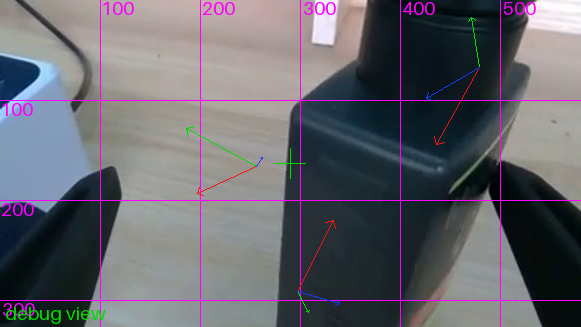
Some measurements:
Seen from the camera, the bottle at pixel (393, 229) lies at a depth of 9.9 cm.
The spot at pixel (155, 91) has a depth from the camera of 31.7 cm.
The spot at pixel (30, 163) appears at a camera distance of 17.6 cm.
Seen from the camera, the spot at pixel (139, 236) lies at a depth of 21.7 cm.
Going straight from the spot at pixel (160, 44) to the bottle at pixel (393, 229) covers 31.6 cm.
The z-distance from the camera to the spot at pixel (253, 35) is 38.5 cm.
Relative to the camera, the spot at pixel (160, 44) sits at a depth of 37.1 cm.
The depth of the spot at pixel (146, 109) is 29.8 cm.
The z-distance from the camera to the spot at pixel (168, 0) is 44.0 cm.
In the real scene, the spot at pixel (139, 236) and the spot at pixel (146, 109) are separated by 10.7 cm, point to point.
